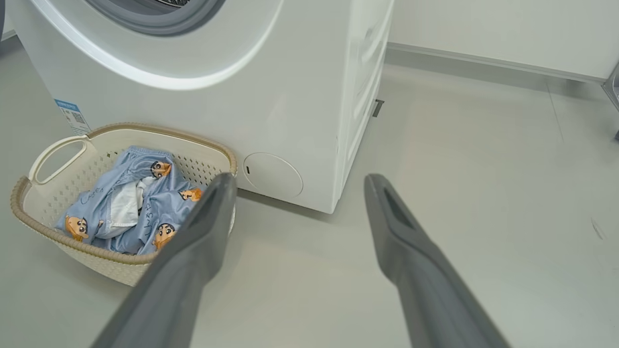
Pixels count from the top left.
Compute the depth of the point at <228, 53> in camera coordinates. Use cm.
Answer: 43.3cm
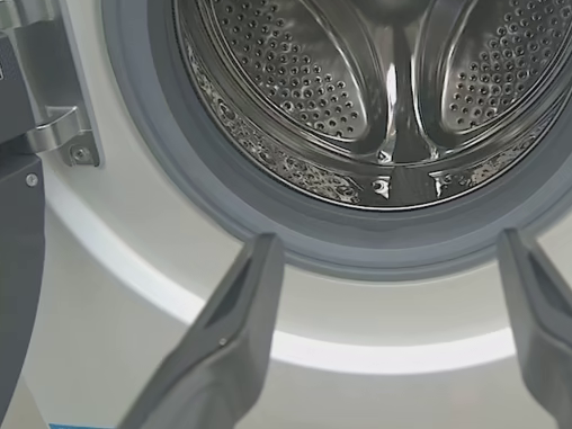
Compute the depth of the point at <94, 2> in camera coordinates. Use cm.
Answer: 32.4cm
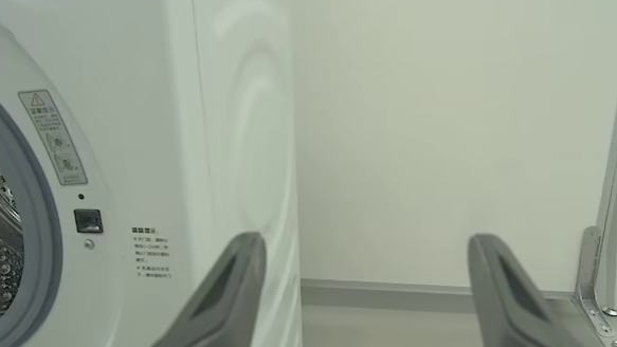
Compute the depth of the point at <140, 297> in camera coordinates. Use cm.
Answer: 43.0cm
